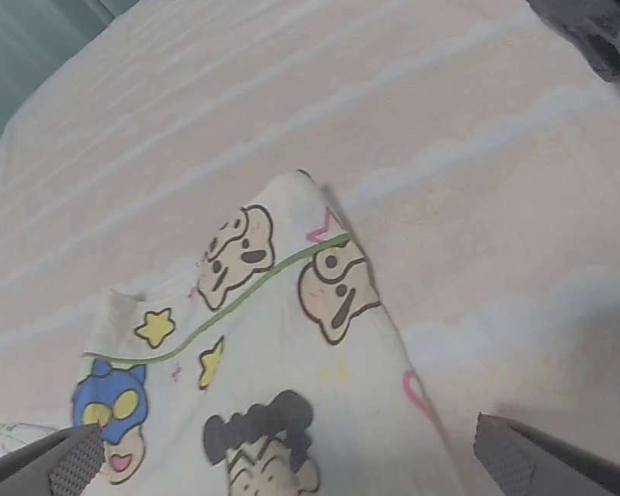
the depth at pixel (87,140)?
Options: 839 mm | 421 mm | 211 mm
421 mm
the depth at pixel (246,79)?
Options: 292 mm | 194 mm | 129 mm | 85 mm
292 mm
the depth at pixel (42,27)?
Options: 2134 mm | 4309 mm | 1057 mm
1057 mm
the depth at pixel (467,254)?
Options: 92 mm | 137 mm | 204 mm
137 mm
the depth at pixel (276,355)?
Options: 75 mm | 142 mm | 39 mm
142 mm
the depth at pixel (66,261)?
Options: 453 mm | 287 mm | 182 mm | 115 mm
287 mm
